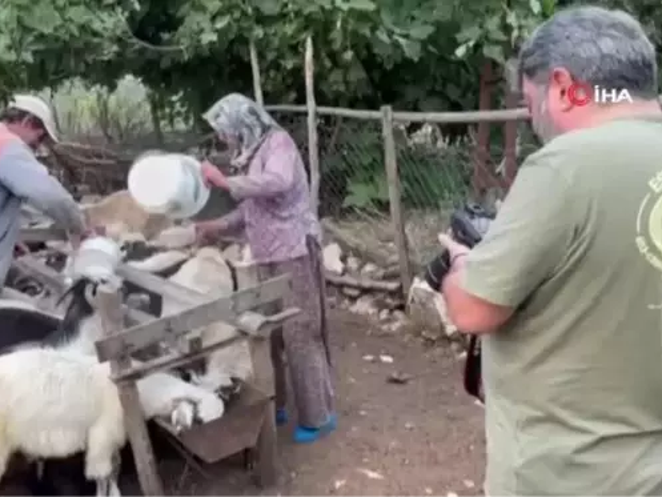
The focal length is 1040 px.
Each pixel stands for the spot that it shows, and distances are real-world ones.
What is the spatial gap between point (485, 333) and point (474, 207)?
0.63 meters

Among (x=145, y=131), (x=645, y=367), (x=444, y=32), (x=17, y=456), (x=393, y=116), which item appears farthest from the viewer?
(x=145, y=131)

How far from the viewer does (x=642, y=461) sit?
6.31ft

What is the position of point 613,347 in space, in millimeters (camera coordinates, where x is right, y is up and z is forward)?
(503, -176, 1881)

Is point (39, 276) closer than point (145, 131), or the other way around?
point (39, 276)

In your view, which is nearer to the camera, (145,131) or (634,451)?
(634,451)

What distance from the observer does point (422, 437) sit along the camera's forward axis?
5.27 metres

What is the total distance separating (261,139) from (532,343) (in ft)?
10.3

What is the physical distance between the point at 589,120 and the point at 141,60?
25.9ft

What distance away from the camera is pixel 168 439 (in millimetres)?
4481

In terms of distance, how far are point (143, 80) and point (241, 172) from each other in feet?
17.0

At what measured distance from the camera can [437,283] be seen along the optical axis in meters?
2.25

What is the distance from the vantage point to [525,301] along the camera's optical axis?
74.5 inches

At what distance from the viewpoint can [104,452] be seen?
13.0 ft

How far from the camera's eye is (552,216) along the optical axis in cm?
178

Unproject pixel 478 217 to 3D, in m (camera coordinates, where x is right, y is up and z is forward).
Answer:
(0.34, 0.07, 2.45)

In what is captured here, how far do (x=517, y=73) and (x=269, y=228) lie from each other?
296 centimetres

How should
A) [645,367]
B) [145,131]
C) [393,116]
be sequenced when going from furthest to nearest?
[145,131] > [393,116] > [645,367]

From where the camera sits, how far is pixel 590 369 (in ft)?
6.21

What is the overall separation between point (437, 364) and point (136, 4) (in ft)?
14.4

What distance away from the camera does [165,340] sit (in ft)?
13.2

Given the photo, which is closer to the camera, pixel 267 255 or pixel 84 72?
pixel 267 255

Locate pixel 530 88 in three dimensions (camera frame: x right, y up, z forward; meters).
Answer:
(0.37, 0.30, 1.95)
